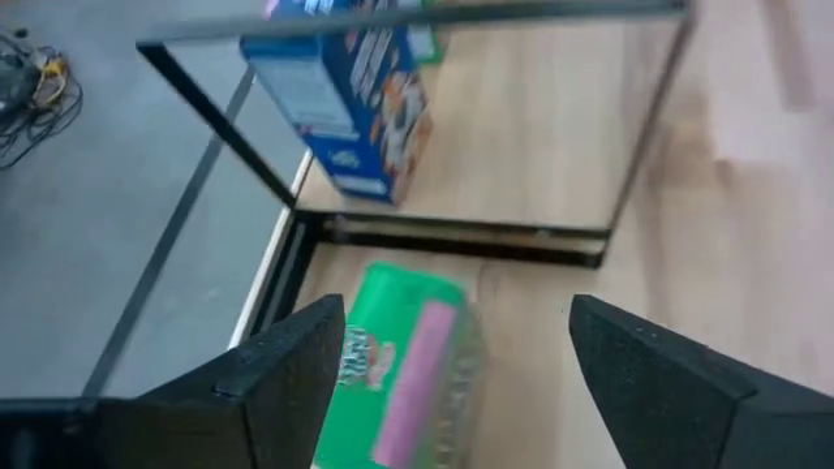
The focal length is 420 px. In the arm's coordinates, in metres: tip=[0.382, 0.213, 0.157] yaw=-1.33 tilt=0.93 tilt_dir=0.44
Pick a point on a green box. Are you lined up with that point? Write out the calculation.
Green box: at (405, 371)
Going straight down, the gripper lands at: (510, 412)
Error right in the picture ≈ -0.024 m
Error up in the picture ≈ -0.005 m (measured parallel to the ground, though from here the point appears above the landing spot)
Picture right, in the arm's axes = (cos(yaw), sin(yaw)) = (cos(-1.33), sin(-1.33)) = (0.238, -0.971)
Picture up, in the arm's axes = (-sin(yaw), cos(yaw)) = (0.971, 0.238)
Move = error right × picture right + error up × picture up = -0.024 × (0.238, -0.971) + (-0.005) × (0.971, 0.238) = (-0.011, 0.022) m
New position = tip + move = (0.382, 0.213) + (-0.011, 0.022) = (0.371, 0.235) m
Length of the move = √((-0.011)² + 0.022²) = 0.025 m
Lined up (within 0.02 m)? 0.025 ≥ 0.02, so no
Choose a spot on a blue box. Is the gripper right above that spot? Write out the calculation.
Blue box: at (347, 85)
Going straight down, the gripper lands at: (510, 412)
Error right in the picture ≈ -0.045 m
Error up in the picture ≈ 0.113 m
Picture right, in the arm's axes = (cos(yaw), sin(yaw)) = (cos(-1.33), sin(-1.33)) = (0.238, -0.971)
Picture up, in the arm's axes = (-sin(yaw), cos(yaw)) = (0.971, 0.238)
Move = error right × picture right + error up × picture up = -0.045 × (0.238, -0.971) + 0.113 × (0.971, 0.238) = (0.099, 0.071) m
New position = tip + move = (0.382, 0.213) + (0.099, 0.071) = (0.481, 0.284) m
Length of the move = √(0.099² + 0.071²) = 0.122 m
Lined up (within 0.02 m)? 0.122 ≥ 0.02, so no
